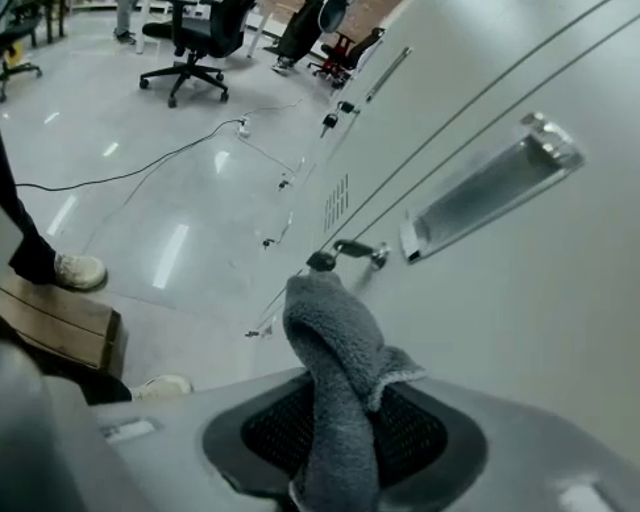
Find the real distance, not the image one, between the point at x=439, y=261 and the key seen at x=345, y=252.
Answer: roughly 6.5 centimetres
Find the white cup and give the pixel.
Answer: This photo doesn't show any white cup.
Need depth of the cloth from the camera.
Answer: roughly 9.1 centimetres
Tell me: the point at x=357, y=354 or the point at x=264, y=275, which is nearer the camera?
Answer: the point at x=357, y=354
